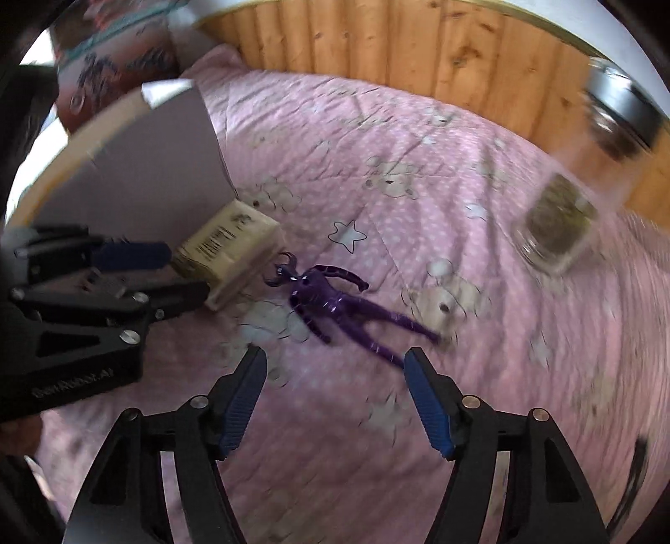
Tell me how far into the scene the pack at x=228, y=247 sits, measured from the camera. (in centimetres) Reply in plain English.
It's 14.9 centimetres away.
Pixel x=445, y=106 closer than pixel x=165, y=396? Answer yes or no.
No.
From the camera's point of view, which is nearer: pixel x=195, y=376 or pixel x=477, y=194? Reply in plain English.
Pixel x=195, y=376 is nearer.
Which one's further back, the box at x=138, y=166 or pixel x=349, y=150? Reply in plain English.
It would be pixel x=349, y=150.
